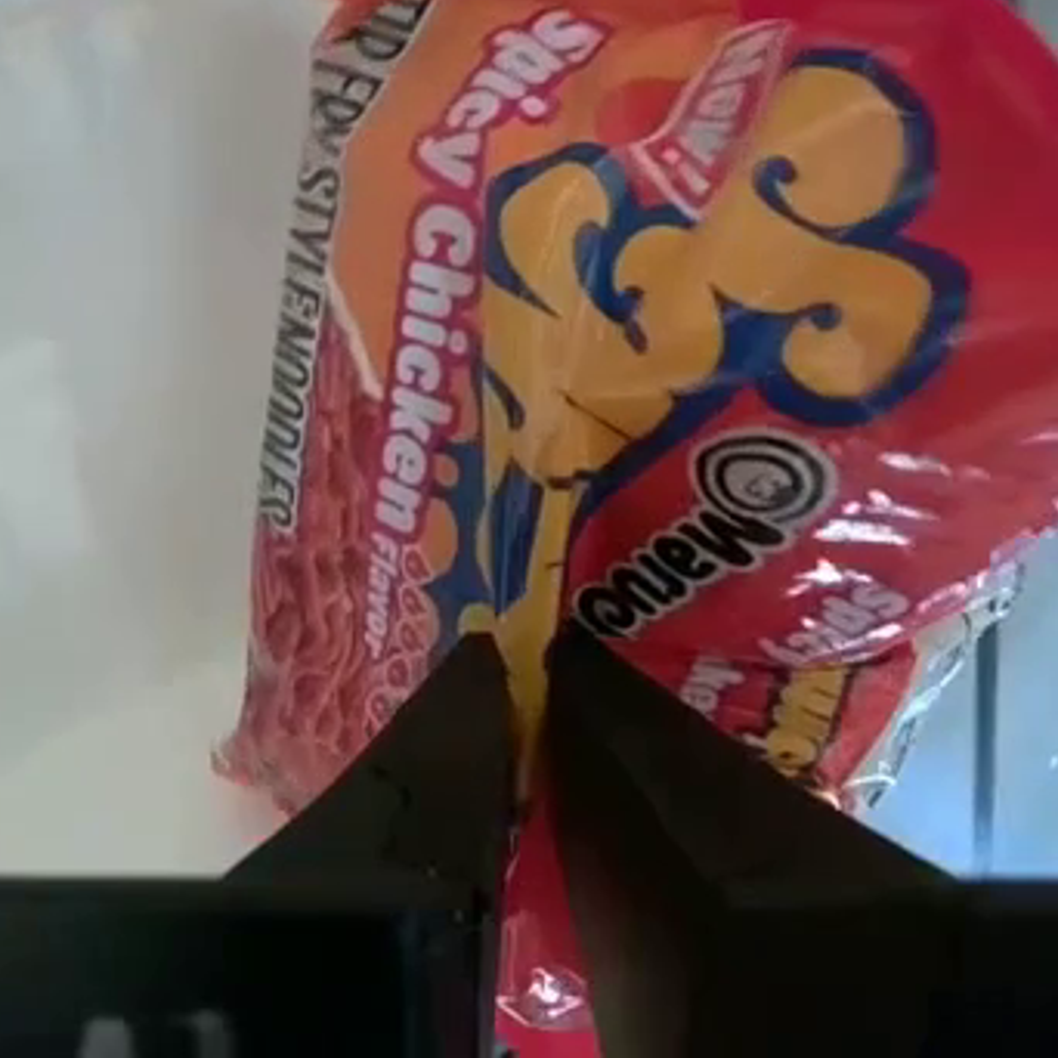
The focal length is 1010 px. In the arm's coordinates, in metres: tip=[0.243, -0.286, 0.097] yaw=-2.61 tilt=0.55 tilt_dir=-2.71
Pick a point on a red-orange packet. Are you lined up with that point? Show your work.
Red-orange packet: at (672, 348)
Spot straight below the gripper: (207, 422)
Error right in the image ≈ 0.004 m
Error up in the image ≈ 0.040 m
Image right, in the arm's axes = (cos(yaw), sin(yaw)) = (cos(-2.61), sin(-2.61)) = (-0.862, -0.507)
Image up, in the arm's axes = (-sin(yaw), cos(yaw)) = (0.507, -0.862)
Move = error right × image right + error up × image up = 0.004 × (-0.862, -0.507) + 0.040 × (0.507, -0.862) = (0.017, -0.037) m
Goal = tip + move = (0.243, -0.286) + (0.017, -0.037) = (0.260, -0.323) m
Distance to move = √(0.017² + (-0.037)²) = 0.041 m
Lined up (within 0.02 m)? 0.041 ≥ 0.02, so no
